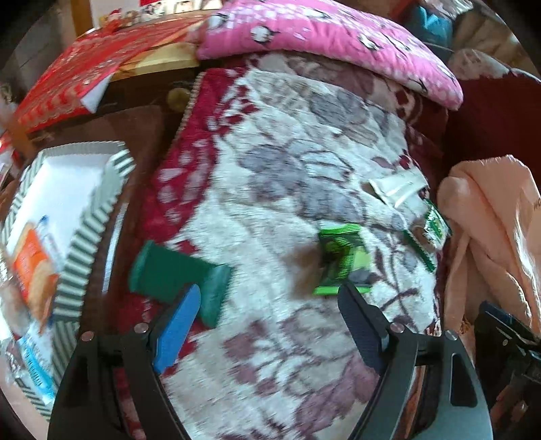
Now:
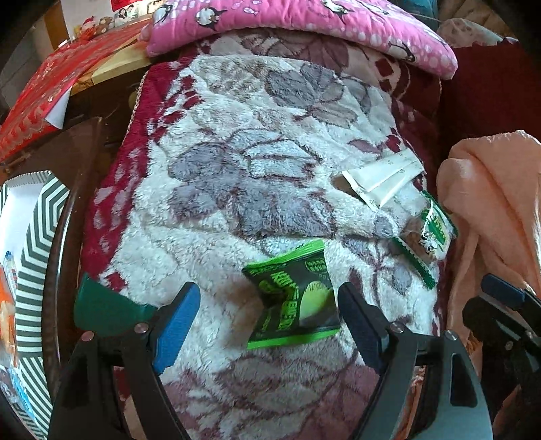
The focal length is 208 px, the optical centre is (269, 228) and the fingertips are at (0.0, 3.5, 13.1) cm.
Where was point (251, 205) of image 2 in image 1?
[312, 195]
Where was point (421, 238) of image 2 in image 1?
[424, 231]
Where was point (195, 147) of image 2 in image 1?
[260, 147]
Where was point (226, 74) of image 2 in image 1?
[275, 89]
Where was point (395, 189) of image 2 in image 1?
[405, 196]
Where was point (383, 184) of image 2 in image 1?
[397, 192]
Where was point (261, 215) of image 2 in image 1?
[318, 203]
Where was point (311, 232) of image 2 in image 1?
[350, 219]
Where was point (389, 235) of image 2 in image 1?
[401, 228]
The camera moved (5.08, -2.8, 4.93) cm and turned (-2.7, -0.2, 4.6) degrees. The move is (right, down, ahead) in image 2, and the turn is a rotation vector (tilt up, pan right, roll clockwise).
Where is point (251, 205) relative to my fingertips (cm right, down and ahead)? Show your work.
Match in image 1: (312, 195)
Lens distortion: small
Without the rotation = (312, 195) rotated by (2.7, 0.2, -4.6) degrees = (310, 181)
Disparity in x = 310 - 251 = 59 px
Pixels from centre = 310 - 269 = 41 px
Depth = (focal length · move right - pixels from centre · move ahead) / disparity = (208 · 5.08 - 41 · 4.93) / 59 = (1056.64 - 202.13) / 59 = 854.51 / 59 = 14.5 cm
Right of the camera = (x - centre x) · depth / focal length = (251 - 269) · 14.5 / 208 = -1.3 cm
Down from the camera = (y - centre y) · depth / focal length = (205 - 228) · 14.5 / 208 = -1.6 cm
Offset = (right, down, depth) - fingertips = (-1.3, -1.6, 14.5) - (0.0, 3.5, 13.1) = (-1.3, -5.1, 1.4) cm
Between the fingers? no
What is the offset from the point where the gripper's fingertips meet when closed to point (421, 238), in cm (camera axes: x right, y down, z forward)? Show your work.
Match in image 1: (424, 231)
Lens distortion: too large to triangulate
Depth by eye ≈ 14.0 cm
Right of the camera ≈ 12.7 cm
Down from the camera ≈ 0.8 cm
Offset = (right, down, depth) - fingertips = (12.7, 0.8, 14.0) - (0.0, 3.5, 13.1) = (12.7, -2.7, 0.9) cm
Between the fingers? no
